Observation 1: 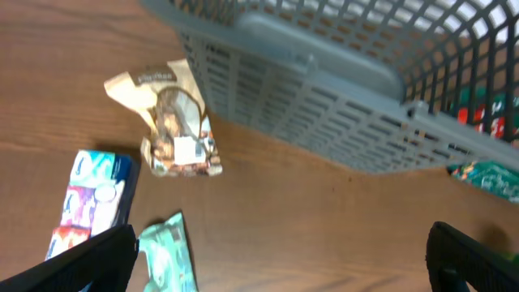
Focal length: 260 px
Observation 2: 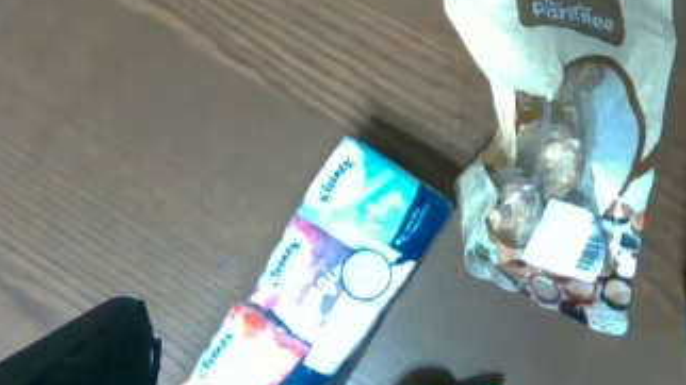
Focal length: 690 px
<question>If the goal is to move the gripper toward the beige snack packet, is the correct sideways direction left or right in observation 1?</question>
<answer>left</answer>
